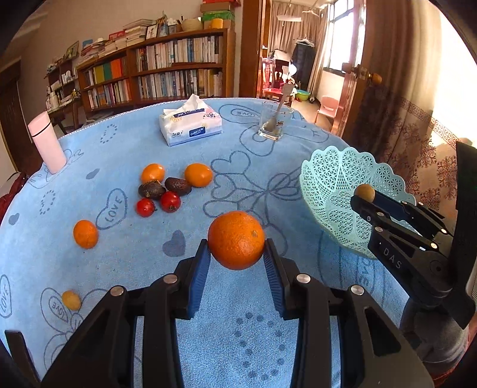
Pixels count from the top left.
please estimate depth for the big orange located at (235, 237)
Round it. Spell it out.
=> ten centimetres
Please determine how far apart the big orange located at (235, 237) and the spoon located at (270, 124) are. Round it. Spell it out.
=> thirty-four centimetres
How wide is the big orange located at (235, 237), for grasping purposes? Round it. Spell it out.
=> three centimetres
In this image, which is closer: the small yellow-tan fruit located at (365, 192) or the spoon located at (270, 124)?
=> the small yellow-tan fruit
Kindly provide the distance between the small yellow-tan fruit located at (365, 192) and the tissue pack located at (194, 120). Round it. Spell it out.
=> thirty-three centimetres
